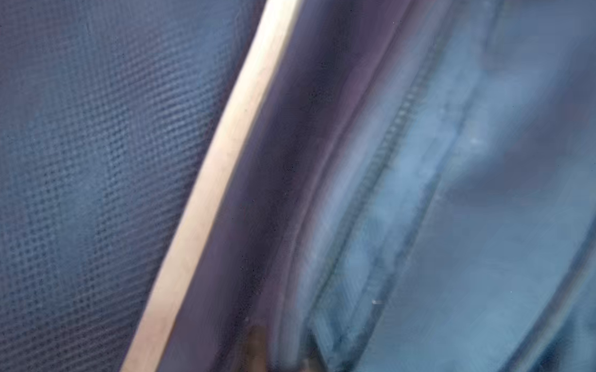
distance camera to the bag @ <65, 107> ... 0.09 m
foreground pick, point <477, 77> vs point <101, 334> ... point <477, 77>
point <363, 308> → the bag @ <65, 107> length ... 0.09 m
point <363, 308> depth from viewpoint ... 0.09 m
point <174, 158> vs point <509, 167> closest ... point <509, 167>
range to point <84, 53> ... 0.09 m
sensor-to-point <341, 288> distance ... 0.09 m
